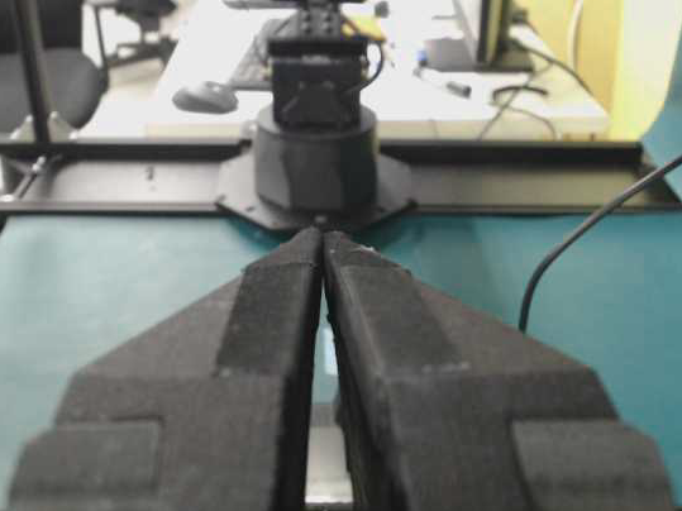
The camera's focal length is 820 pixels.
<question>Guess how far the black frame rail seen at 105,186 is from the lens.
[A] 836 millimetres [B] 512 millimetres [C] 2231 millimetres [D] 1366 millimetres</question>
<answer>A</answer>
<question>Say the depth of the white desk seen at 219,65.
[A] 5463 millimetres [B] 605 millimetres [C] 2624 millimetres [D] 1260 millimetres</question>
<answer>D</answer>
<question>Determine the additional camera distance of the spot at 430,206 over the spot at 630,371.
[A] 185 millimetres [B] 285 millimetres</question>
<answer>A</answer>
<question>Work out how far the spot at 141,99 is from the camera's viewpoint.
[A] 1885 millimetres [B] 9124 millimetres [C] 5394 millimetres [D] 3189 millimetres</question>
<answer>D</answer>
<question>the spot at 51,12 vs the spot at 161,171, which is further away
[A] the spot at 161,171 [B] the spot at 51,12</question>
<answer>B</answer>
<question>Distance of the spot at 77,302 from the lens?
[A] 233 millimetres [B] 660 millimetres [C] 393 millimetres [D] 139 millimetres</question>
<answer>B</answer>
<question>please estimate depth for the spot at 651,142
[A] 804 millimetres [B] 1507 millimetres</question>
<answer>A</answer>
